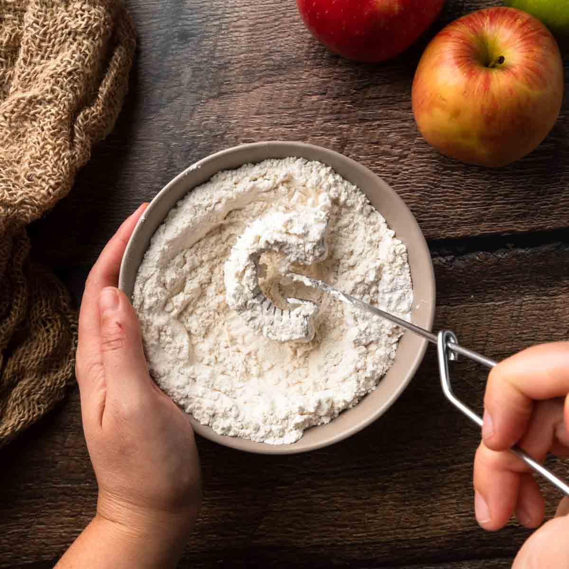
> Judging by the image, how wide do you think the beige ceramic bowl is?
153mm
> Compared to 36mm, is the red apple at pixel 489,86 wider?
Yes
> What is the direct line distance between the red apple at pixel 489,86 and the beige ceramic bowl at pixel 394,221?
81mm
